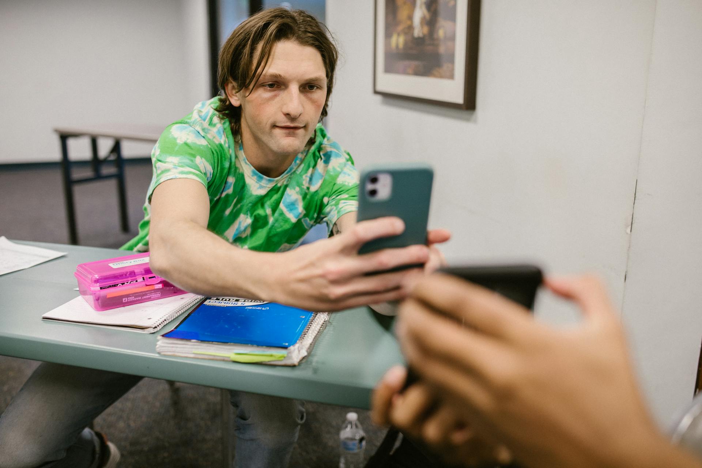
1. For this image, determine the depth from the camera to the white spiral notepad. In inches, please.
38.5
